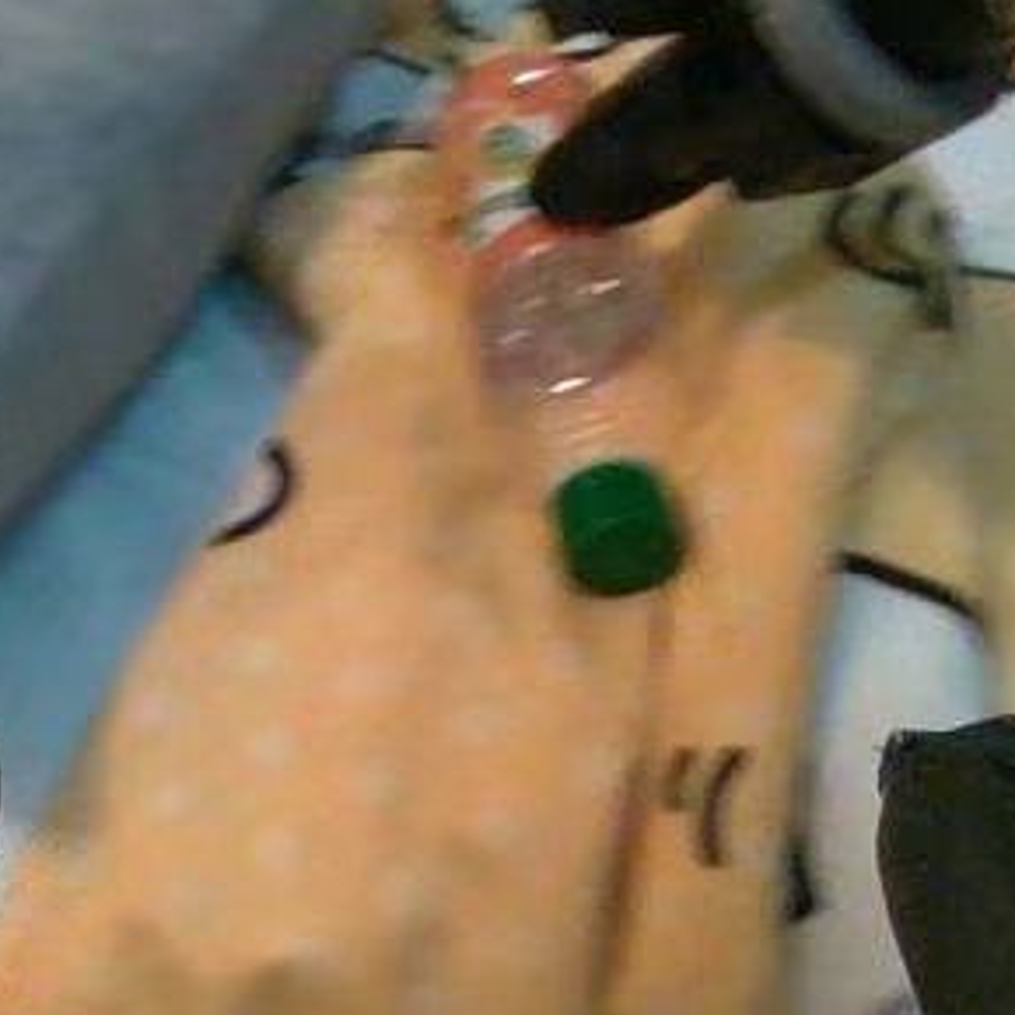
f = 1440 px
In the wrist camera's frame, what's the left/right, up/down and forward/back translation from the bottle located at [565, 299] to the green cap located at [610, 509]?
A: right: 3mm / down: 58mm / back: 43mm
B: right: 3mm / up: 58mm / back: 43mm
A
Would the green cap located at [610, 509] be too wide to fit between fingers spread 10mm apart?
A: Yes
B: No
A
